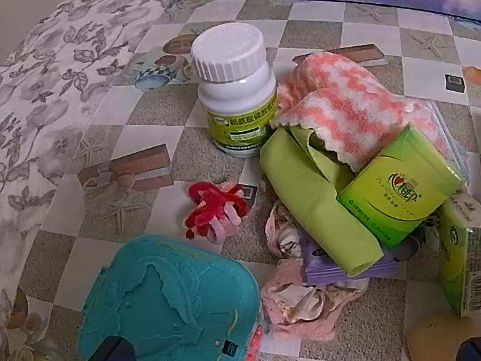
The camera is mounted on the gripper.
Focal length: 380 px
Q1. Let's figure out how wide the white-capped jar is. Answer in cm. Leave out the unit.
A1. 5.6

